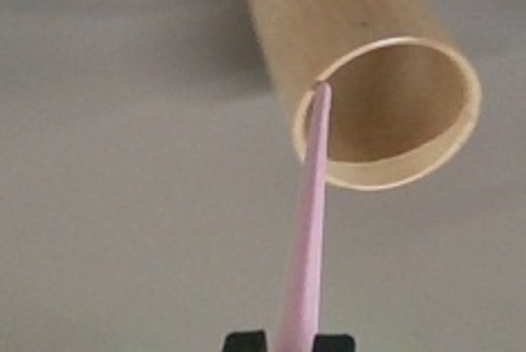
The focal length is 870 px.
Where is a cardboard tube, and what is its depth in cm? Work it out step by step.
Pixel: (345, 21)
Opposite edges: (282, 101), (427, 4)
Apparent span = sqrt((427 - 282)**2 + (101 - 4)**2) = 174 px
Real span ~ 7.6 cm
Depth = focal length * real span / apparent span = 870 * 7.6 / 174 = 38.0 cm
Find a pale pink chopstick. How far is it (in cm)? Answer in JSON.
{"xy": [305, 270], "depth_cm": 19.2}
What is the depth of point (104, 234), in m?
0.52
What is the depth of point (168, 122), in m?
0.49
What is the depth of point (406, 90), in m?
0.41
